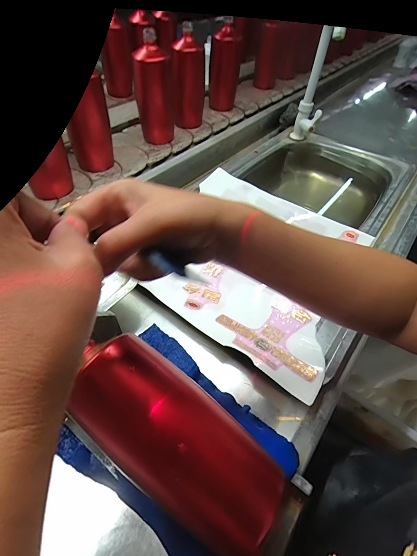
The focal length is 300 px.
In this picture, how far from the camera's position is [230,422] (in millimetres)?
243

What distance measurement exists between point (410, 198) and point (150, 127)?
61.2cm

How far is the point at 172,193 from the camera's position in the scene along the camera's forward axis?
0.715 ft

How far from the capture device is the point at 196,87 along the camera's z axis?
2.545 ft

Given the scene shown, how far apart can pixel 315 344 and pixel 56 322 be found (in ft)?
1.133

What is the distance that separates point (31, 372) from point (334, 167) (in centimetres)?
91.8

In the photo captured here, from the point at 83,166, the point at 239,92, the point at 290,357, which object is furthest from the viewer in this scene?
the point at 239,92

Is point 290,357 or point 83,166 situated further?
point 83,166

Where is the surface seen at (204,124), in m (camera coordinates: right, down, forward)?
(-0.012, -0.425, 0.838)

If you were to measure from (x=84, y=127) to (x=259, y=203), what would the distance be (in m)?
0.373

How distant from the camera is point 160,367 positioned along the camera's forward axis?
253 mm

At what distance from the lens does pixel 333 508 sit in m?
0.331

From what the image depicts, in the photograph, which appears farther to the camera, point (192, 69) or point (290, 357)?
point (192, 69)

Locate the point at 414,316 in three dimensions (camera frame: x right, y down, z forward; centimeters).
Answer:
(19.2, 3.6, 28.2)

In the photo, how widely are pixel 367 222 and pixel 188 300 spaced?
406mm

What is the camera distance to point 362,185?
31.72 inches

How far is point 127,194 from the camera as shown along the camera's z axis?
0.219m

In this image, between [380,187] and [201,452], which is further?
[380,187]

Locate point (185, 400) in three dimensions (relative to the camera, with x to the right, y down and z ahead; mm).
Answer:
(-18, 97, 238)

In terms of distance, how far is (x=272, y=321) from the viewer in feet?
1.370

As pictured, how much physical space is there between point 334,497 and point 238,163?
72.2 centimetres

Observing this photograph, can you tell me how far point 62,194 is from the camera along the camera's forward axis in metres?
0.570

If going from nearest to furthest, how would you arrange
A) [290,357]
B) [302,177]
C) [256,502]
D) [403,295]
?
[256,502] → [403,295] → [290,357] → [302,177]
